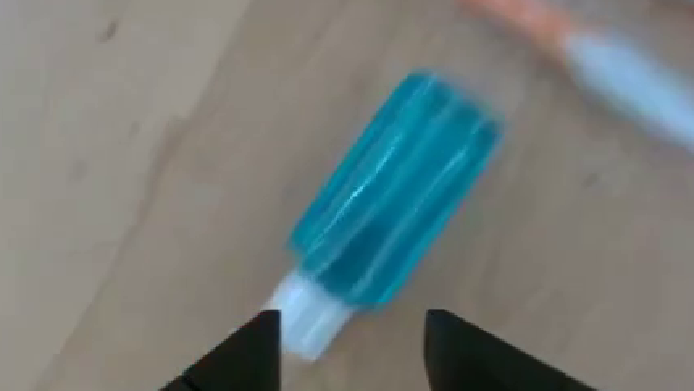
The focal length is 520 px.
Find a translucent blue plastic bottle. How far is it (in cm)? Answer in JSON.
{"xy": [389, 197], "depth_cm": 15.0}
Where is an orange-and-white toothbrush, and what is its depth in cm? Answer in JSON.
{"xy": [615, 71], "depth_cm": 16.6}
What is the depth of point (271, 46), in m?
0.17
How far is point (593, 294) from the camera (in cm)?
16.9
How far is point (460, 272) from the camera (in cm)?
16.9
